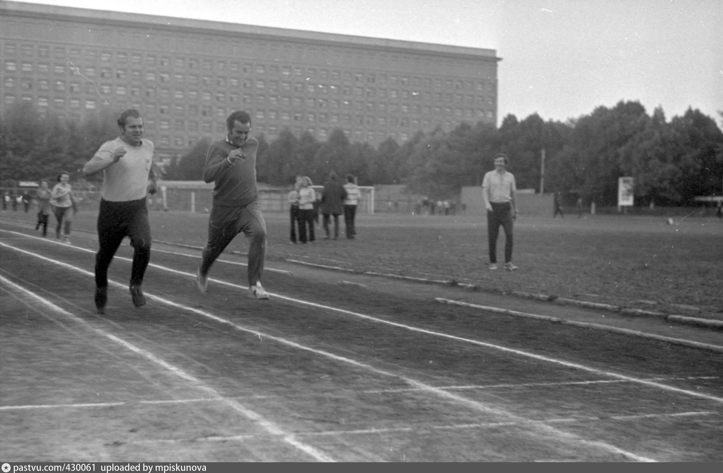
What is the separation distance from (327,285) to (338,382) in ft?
20.8

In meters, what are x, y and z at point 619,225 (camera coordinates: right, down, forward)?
(12.98, -0.54, 44.56)

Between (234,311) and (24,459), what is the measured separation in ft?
15.9

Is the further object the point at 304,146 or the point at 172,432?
the point at 304,146

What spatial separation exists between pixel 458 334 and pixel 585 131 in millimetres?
74968

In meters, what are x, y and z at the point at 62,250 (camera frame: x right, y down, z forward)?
(-5.78, 0.26, 17.12)

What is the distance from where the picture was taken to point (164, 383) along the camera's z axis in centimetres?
483

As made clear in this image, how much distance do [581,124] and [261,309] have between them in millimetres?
74502

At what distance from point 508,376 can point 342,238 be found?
20605 mm

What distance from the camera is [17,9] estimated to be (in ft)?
57.6

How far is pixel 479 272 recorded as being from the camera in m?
14.0

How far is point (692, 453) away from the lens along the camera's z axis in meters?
3.65

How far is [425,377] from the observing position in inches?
205

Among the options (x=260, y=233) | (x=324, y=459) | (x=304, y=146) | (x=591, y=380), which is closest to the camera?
(x=324, y=459)

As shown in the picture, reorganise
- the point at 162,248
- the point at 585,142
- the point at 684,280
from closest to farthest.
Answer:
the point at 684,280, the point at 162,248, the point at 585,142

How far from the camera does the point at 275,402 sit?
4.40m

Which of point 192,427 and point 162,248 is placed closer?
point 192,427

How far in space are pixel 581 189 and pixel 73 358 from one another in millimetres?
75870

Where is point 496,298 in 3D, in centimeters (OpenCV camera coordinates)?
(157, 72, 1030)

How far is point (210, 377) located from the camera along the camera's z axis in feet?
16.5

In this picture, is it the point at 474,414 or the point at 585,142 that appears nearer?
the point at 474,414

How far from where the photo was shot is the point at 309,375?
5.15 meters

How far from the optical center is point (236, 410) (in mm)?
4191
